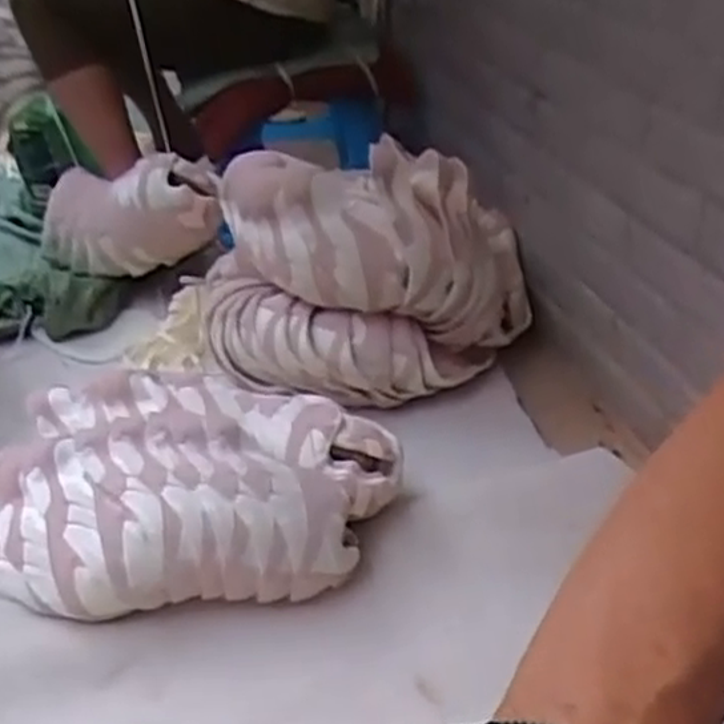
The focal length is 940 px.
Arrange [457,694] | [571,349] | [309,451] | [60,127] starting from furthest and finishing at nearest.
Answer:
[60,127], [571,349], [309,451], [457,694]

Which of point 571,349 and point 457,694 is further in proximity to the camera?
point 571,349

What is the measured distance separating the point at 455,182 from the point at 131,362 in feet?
1.87

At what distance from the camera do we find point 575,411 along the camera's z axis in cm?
125.0

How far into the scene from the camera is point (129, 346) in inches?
56.94

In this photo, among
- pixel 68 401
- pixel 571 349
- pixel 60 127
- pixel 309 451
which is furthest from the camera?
pixel 60 127

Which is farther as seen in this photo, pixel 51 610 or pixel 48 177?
pixel 48 177

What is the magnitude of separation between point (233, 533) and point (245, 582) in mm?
65

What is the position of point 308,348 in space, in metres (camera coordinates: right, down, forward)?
(-0.071, -0.018, 1.244)

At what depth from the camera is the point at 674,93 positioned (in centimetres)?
94.6

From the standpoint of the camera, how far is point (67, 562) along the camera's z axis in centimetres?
91.1

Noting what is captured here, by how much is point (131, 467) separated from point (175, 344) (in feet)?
1.78

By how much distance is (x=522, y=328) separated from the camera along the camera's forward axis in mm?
1387

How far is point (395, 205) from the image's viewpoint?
1176mm

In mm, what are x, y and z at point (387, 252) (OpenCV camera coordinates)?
(32, -135, 1165)

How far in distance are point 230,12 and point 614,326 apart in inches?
35.93

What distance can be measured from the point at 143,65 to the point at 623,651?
172.1 centimetres

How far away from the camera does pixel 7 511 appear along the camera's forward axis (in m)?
0.97

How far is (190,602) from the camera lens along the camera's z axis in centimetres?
93.9

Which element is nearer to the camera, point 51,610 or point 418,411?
point 51,610

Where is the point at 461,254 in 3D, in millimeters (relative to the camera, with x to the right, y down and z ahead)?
(121, -130, 1147)

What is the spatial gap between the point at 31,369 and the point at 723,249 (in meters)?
1.04

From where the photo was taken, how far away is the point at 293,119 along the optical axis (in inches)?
83.09
